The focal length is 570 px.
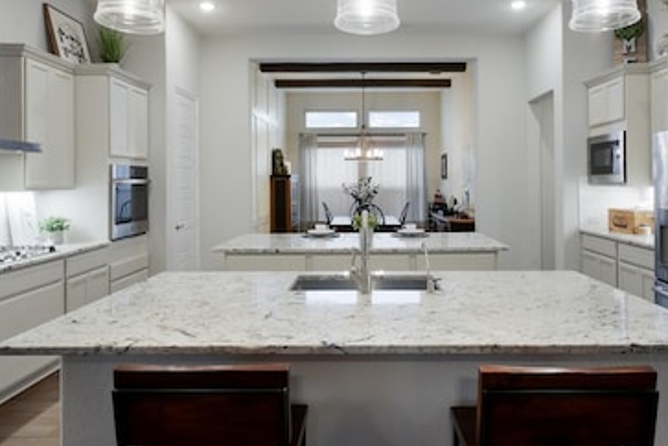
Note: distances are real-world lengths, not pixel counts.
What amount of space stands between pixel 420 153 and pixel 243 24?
6301 millimetres

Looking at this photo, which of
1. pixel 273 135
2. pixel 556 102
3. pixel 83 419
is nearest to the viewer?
pixel 83 419

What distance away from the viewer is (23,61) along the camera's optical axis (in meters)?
4.03

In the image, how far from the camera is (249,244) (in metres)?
4.52

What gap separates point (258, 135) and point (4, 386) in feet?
15.5

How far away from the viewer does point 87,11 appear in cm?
551

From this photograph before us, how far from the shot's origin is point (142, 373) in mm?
1526

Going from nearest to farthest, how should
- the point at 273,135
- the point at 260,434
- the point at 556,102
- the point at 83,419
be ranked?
1. the point at 260,434
2. the point at 83,419
3. the point at 556,102
4. the point at 273,135

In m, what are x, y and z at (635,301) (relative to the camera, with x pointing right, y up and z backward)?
(1.19, -0.30, -2.20)

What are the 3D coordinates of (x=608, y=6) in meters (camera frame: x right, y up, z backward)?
(1.05, 0.83, -2.09)

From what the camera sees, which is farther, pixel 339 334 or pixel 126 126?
pixel 126 126

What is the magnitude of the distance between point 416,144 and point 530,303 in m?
9.72

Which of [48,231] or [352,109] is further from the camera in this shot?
[352,109]

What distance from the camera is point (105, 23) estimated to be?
2303mm

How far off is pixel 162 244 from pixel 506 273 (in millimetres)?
3669

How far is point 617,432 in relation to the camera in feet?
4.75

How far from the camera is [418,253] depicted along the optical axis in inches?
165

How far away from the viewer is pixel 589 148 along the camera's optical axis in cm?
521

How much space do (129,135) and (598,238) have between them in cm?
419

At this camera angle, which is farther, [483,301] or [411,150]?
[411,150]

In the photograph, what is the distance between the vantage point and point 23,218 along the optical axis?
4.54 meters

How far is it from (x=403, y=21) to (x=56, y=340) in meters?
5.03

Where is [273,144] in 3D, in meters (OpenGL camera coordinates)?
(-1.02, 1.35, -9.69)
